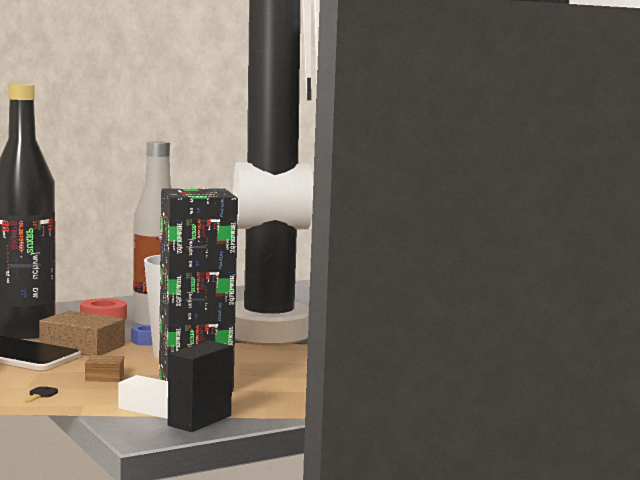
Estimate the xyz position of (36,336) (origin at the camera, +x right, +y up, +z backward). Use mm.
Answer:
(-342, -116, -1382)

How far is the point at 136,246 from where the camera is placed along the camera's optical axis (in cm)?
145.4

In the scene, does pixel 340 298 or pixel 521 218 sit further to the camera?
pixel 521 218

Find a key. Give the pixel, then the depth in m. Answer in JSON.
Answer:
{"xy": [41, 393], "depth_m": 1.164}

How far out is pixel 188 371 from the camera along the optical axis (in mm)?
1067

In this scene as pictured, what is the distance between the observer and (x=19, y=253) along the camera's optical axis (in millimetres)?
1357

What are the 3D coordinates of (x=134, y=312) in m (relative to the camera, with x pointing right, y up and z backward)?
(-0.238, -0.093, -1.474)

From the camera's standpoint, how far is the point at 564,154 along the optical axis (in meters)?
0.75

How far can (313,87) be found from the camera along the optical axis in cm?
382.5

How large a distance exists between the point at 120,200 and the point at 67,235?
1.079ft

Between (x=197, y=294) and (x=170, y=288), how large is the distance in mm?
29

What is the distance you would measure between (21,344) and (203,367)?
0.34 m

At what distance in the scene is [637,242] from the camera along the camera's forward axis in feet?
2.61

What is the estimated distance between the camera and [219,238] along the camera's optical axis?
1167mm

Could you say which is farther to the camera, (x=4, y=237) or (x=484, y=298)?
(x=4, y=237)

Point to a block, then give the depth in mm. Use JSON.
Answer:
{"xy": [144, 396], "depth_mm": 1120}

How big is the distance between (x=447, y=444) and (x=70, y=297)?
13.109 feet

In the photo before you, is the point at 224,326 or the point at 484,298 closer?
the point at 484,298

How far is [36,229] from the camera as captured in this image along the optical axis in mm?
1359
